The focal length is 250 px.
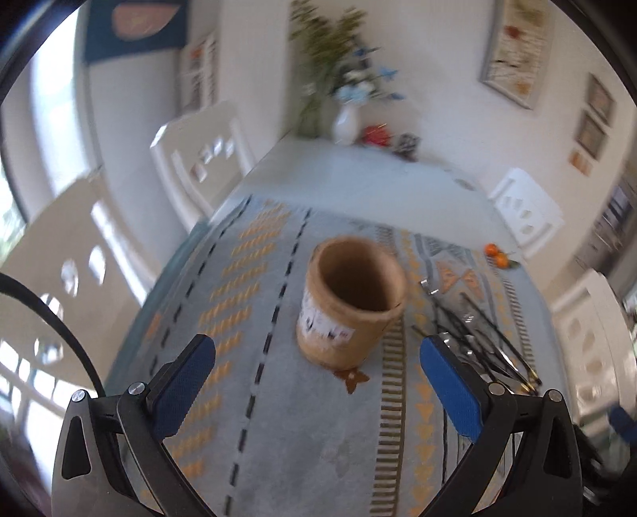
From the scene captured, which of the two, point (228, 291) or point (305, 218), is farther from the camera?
point (305, 218)

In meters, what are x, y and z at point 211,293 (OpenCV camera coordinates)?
(-0.143, 0.037, 0.310)

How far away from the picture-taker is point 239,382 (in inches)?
9.34

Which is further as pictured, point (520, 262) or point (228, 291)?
point (520, 262)

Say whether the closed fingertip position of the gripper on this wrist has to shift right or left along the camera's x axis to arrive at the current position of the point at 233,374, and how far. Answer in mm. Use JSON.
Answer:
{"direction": "left", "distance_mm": 92}

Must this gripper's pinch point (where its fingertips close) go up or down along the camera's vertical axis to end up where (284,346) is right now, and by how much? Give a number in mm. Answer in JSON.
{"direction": "down", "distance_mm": 60}

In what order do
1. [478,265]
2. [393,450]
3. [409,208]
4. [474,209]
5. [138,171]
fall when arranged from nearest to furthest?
[393,450] → [478,265] → [409,208] → [474,209] → [138,171]

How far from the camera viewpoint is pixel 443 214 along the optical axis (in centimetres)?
57.1

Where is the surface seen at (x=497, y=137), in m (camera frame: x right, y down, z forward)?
(0.766, -0.549, 0.719)

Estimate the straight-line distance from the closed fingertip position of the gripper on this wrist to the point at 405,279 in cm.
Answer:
11.8

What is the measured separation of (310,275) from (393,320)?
0.256 ft

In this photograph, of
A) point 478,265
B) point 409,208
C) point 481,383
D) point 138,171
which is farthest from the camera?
point 138,171

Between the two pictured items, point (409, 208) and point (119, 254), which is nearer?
point (119, 254)

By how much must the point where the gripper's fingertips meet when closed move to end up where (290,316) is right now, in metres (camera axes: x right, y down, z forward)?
(-0.033, 0.029, 0.176)

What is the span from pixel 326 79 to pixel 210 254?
0.740m

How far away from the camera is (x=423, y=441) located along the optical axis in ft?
0.682

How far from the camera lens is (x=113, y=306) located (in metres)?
0.318

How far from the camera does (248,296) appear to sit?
0.318m

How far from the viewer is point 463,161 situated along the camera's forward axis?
0.849m

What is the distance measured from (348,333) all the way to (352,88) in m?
0.801

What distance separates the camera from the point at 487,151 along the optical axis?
780 millimetres

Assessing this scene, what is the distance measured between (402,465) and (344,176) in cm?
63.6

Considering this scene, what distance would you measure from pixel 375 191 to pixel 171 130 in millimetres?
507

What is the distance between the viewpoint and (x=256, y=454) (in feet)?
0.610

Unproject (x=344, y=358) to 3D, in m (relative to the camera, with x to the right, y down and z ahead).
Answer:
(0.028, 0.093, 0.235)

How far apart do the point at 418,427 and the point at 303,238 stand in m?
0.331

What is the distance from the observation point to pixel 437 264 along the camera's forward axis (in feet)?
1.337
